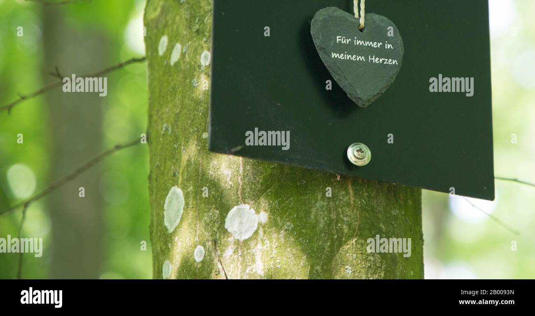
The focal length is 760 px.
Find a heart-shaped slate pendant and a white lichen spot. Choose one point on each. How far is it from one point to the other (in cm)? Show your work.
Heart-shaped slate pendant: pixel (358, 52), depth ≈ 52.4 cm
White lichen spot: pixel (173, 208), depth ≈ 56.4 cm
Gap across the image ≈ 17.2 cm
Depth gap = 56.4 − 52.4 = 4.0 cm
Distance = √(gap across the image² + depth gap²) = √(17.2² + 4.0²) = 17.7 cm
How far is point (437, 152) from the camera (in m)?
0.546
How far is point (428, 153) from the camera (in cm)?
54.1
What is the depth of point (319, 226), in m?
0.510
